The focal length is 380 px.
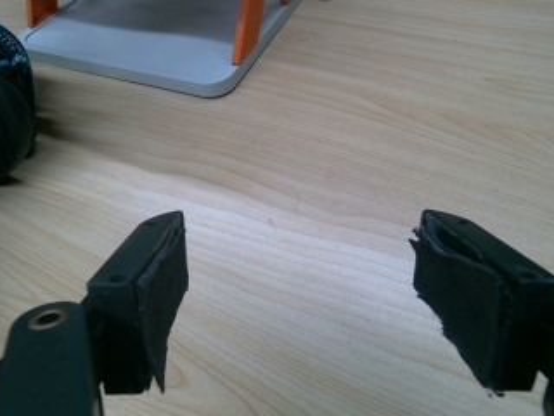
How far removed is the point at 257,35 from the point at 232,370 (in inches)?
10.37

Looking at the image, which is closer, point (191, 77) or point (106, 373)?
point (106, 373)

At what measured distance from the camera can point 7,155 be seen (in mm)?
243

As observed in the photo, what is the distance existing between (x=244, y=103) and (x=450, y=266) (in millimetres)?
248

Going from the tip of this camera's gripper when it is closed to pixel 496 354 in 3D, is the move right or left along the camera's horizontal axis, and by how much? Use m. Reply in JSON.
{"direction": "right", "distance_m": 0.035}

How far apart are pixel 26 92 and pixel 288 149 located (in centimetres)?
18.6

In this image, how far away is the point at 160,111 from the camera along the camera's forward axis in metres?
0.304

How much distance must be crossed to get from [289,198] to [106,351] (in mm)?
184

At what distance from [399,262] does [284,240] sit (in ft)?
0.219

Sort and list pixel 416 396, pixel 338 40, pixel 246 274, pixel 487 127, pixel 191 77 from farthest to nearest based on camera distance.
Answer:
pixel 338 40 → pixel 191 77 → pixel 487 127 → pixel 246 274 → pixel 416 396

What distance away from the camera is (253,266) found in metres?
0.219

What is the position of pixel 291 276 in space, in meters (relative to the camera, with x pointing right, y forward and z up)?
(0.008, 0.214, -0.039)

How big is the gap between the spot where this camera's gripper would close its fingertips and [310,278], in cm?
10.6

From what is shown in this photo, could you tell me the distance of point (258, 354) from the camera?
190mm

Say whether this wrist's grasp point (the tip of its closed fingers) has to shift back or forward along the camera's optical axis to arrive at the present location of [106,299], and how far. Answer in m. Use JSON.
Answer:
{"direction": "back", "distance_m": 0.047}

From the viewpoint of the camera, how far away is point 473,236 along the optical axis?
84 mm

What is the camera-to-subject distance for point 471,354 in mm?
80

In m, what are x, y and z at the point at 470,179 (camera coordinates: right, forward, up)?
(0.125, 0.246, 0.019)

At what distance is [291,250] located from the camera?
0.223m

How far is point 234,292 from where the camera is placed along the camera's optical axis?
211 millimetres

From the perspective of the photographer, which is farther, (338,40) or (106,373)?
(338,40)

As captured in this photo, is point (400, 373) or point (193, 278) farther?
point (193, 278)

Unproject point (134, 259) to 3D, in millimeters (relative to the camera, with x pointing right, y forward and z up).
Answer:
(-28, 74, -10)

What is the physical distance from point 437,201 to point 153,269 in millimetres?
206

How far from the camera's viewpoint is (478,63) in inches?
12.35

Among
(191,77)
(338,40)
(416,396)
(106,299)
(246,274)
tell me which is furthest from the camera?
(338,40)

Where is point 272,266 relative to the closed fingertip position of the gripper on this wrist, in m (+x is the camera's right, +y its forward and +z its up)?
(-0.009, 0.106, -0.027)
